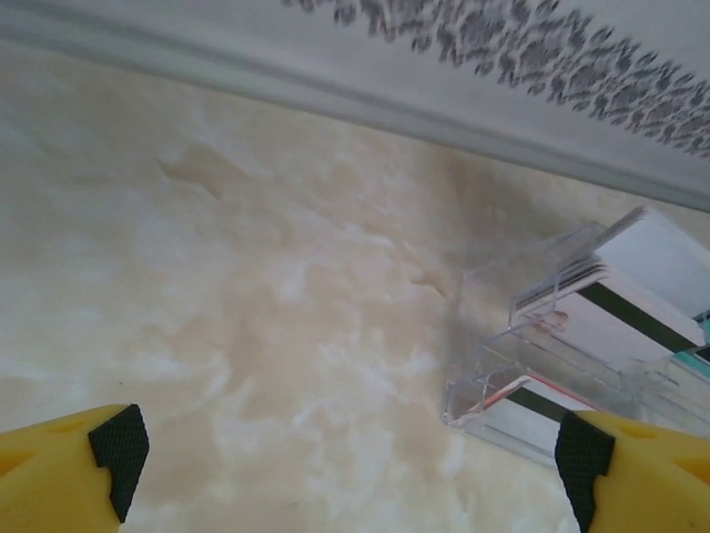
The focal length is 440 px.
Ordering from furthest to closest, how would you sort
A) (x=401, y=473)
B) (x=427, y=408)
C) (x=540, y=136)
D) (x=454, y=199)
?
1. (x=540, y=136)
2. (x=454, y=199)
3. (x=427, y=408)
4. (x=401, y=473)

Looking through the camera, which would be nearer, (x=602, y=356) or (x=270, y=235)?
(x=270, y=235)

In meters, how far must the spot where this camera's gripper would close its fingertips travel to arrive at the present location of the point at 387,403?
0.16

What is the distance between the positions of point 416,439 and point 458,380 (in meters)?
0.05

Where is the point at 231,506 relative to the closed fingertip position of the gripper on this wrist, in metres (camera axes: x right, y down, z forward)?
(-0.052, 0.069, 0.096)

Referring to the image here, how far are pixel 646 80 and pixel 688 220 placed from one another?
0.25m

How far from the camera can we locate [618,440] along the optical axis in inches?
2.93

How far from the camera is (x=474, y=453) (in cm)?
26.1

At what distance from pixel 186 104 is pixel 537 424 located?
0.898 ft

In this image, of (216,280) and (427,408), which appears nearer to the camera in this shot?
(216,280)

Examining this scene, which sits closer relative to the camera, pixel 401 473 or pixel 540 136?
pixel 401 473

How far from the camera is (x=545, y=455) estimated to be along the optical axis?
27.6 cm

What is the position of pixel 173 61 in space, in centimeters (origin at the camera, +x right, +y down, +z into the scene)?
(-9.8, -11.8, 24.4)

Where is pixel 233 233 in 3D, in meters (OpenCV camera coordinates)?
(-0.060, -0.019, 0.230)

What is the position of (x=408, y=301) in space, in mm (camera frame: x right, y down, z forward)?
(38, 19, 273)

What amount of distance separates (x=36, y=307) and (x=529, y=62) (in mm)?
340

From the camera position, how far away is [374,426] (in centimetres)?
23.5

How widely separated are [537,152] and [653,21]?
0.13 m

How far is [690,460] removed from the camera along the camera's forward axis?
0.229 ft

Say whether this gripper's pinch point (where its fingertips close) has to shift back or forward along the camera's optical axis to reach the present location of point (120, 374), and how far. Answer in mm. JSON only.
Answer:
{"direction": "forward", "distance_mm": 91}

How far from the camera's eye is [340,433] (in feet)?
0.74

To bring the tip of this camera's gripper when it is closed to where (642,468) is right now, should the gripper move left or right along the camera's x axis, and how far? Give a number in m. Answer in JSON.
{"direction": "right", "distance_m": 0.046}

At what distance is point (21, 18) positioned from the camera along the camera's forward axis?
0.21 meters

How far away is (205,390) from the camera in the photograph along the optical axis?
0.656ft

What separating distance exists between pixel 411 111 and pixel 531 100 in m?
0.11

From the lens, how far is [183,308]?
0.21m

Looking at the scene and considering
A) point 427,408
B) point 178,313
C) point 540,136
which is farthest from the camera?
point 540,136
